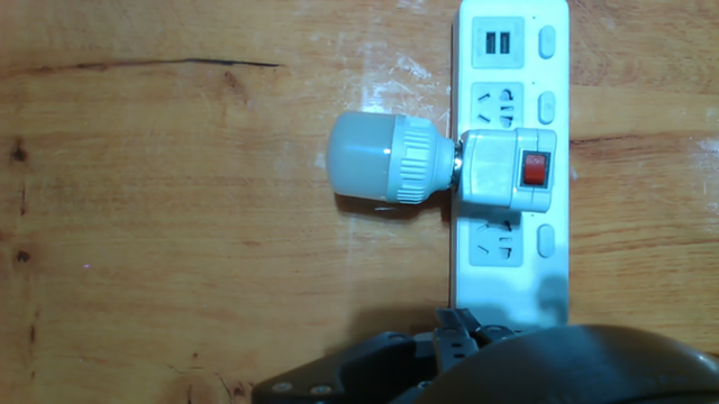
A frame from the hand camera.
Give me the depth of the bulb.
0.266 m

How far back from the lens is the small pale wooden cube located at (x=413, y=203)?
I can't see the small pale wooden cube here.

How far back from the lens is the spot at pixel (x=418, y=82)?
0.357 m

Is the socket located at (x=507, y=51) more distant from the camera than 0.26 m?
yes

the depth at the spot at pixel (x=331, y=23)?
0.360 m

